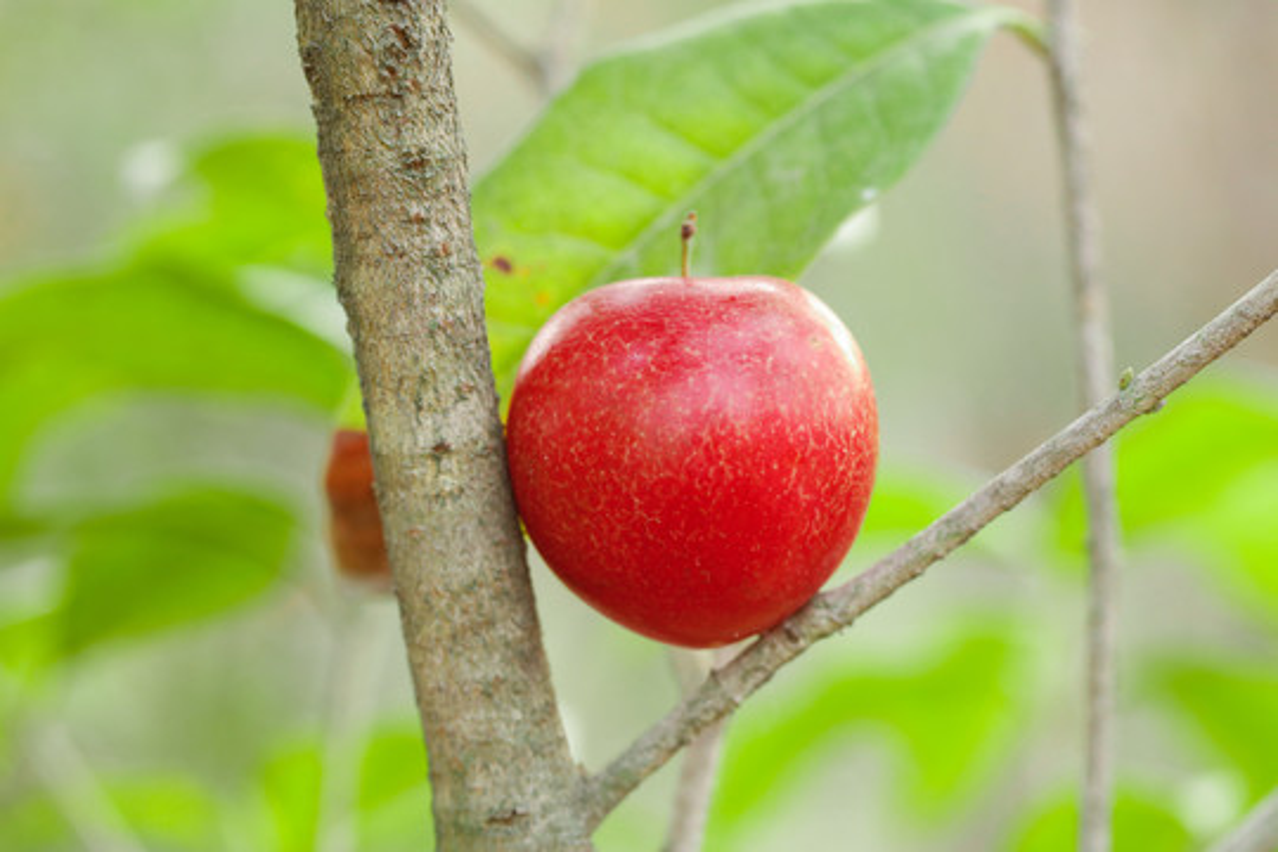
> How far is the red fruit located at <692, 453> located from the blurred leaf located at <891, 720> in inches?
10.0 inches
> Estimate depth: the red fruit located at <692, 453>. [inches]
13.9 inches
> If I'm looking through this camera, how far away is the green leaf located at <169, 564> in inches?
22.4 inches
